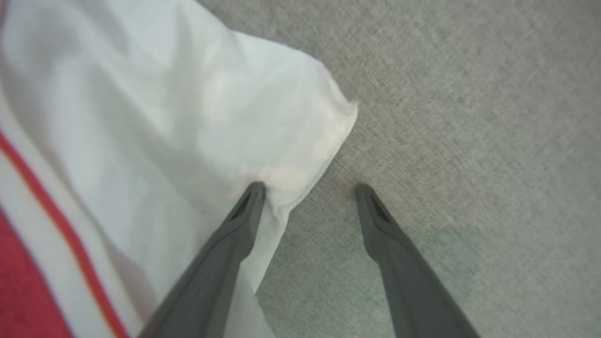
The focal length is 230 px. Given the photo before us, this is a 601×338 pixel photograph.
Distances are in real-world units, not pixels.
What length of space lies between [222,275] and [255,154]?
5.5 centimetres

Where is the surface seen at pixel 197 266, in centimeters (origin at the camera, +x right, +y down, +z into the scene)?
(-3.0, 2.8, 6.6)

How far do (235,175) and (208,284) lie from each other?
0.055 m

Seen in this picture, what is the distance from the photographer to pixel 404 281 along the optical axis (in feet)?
0.216

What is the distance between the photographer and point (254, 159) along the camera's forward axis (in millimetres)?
107

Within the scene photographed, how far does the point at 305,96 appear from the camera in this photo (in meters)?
0.099

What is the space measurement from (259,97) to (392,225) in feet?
0.248

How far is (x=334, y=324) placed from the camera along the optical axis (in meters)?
0.119

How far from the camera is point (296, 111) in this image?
0.100 metres

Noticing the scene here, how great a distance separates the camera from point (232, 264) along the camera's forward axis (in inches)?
2.88

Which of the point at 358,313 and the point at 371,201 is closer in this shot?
the point at 371,201

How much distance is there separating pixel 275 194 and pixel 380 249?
0.051 metres

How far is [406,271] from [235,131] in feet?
0.283

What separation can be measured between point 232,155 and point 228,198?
0.070 feet

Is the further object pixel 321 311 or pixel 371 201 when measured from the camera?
pixel 321 311

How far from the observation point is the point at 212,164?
0.108 meters

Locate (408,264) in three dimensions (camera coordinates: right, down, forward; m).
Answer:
(0.033, 0.029, 0.069)

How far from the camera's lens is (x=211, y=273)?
6.5 centimetres

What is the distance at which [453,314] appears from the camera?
0.178 feet

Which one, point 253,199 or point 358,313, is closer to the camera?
point 253,199

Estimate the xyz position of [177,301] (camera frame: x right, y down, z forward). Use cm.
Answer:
(-3.1, 3.4, 5.7)
